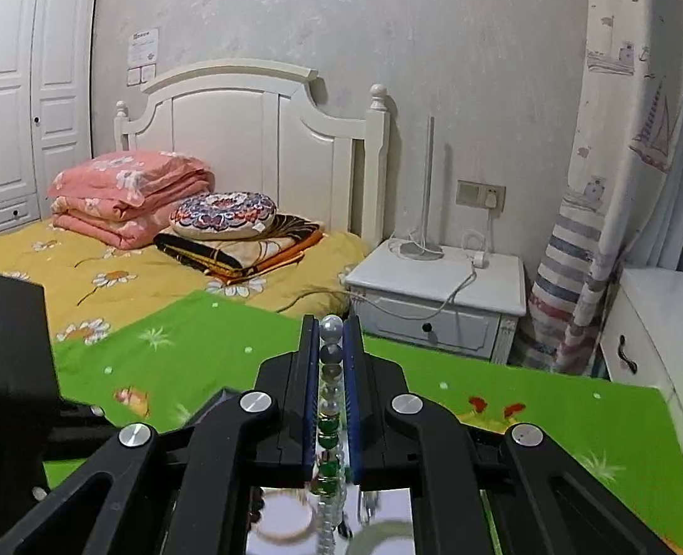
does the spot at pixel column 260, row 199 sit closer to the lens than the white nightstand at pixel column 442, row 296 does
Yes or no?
No

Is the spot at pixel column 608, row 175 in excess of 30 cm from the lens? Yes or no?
Yes

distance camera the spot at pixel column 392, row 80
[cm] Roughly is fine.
Maybe 125 cm.

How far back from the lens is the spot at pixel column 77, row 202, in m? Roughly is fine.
Roughly 1.36 m.

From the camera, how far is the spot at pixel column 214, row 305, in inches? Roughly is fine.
It's 25 in away.

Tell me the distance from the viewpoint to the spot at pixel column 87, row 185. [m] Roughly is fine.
It's 1.36 m away.

